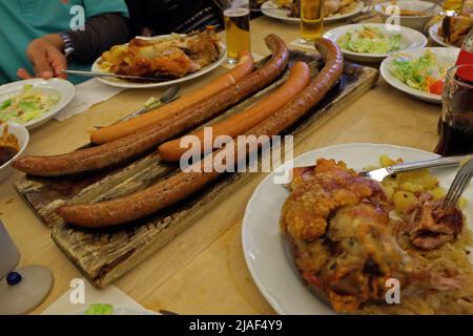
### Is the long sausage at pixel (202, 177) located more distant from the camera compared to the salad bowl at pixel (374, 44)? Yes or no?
No.

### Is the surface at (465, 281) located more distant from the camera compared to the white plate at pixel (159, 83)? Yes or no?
No.

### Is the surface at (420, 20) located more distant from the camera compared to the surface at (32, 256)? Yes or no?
Yes.

